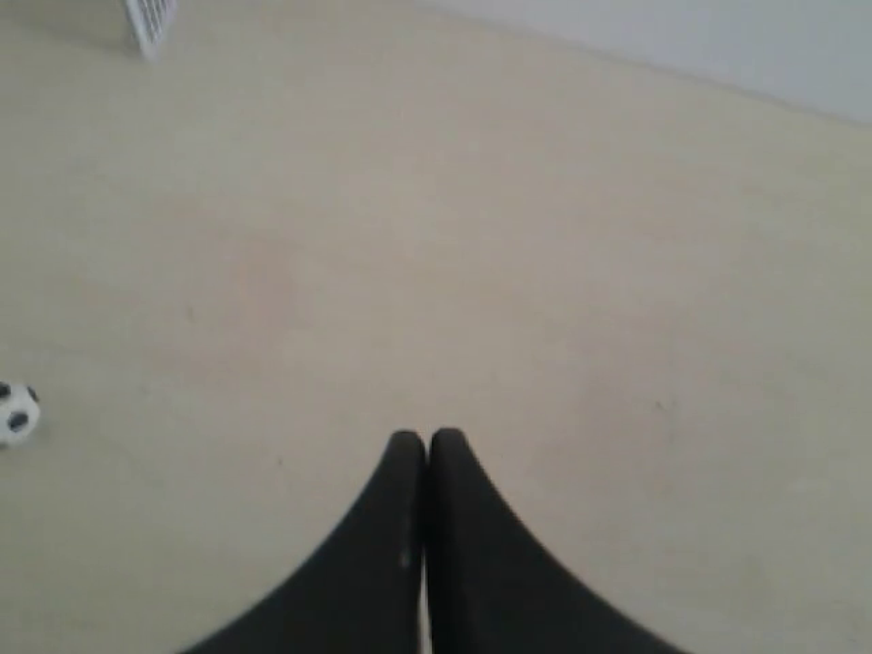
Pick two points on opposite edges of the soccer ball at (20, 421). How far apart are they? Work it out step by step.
True size ~ 3.1 cm
Edge pixels: (20, 384), (20, 443)
Size in pixels = 443 - 384 = 59 px
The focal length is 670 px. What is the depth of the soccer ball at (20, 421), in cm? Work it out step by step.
Depth = focal length * true size / size in pixels = 670 * 3.1 / 59 = 35.2 cm
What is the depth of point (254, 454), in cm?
37.3
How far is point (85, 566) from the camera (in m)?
0.34
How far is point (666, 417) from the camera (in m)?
0.42
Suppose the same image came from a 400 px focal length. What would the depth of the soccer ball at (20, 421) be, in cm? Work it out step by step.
Depth = focal length * true size / size in pixels = 400 * 3.1 / 59 = 21.0 cm
